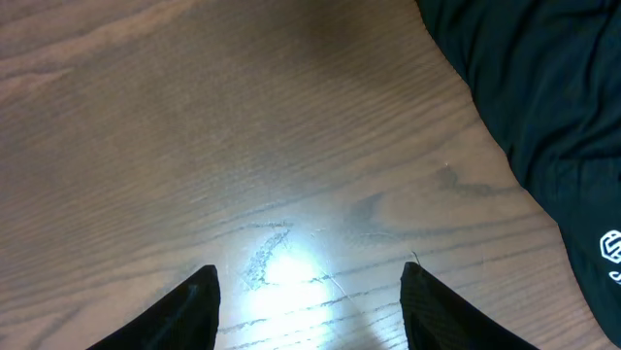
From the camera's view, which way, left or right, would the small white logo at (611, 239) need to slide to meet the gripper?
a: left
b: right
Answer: a
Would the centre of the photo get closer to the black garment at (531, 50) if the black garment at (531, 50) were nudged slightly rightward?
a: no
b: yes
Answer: a
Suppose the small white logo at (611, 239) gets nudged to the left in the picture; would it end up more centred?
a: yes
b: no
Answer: a
